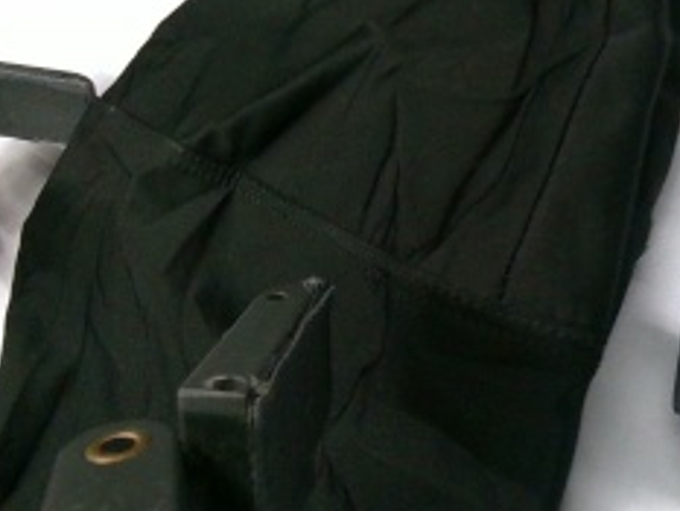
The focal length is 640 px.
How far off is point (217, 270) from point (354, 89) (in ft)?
0.188

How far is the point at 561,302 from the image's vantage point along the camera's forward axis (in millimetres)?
92

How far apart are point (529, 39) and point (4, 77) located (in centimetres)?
17.6

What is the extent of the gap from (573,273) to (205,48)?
0.155 m

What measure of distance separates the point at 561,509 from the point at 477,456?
0.90 inches

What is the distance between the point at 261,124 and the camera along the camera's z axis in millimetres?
172

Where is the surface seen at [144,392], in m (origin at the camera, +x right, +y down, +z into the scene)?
(-0.049, 0.035, 0.172)

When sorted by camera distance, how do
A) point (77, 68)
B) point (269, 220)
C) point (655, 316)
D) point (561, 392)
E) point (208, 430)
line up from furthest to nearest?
1. point (77, 68)
2. point (269, 220)
3. point (655, 316)
4. point (561, 392)
5. point (208, 430)

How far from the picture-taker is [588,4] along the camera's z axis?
11.4 cm

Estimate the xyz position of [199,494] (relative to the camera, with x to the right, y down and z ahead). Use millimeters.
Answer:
(-14, 24, 67)

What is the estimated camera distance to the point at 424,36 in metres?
0.155

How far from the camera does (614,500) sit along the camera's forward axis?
0.338 feet

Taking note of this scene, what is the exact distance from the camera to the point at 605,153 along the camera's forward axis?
9.5 centimetres

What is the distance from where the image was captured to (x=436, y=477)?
0.096 metres

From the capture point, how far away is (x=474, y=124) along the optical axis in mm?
124

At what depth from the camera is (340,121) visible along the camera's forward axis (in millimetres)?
158

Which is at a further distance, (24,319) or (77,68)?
(77,68)

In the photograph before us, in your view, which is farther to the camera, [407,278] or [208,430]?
[407,278]

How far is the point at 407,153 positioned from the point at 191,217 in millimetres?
74

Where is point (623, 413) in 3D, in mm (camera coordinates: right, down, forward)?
(51, 29, 108)

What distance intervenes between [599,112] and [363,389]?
6.2 centimetres

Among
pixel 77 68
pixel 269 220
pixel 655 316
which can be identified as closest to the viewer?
pixel 655 316
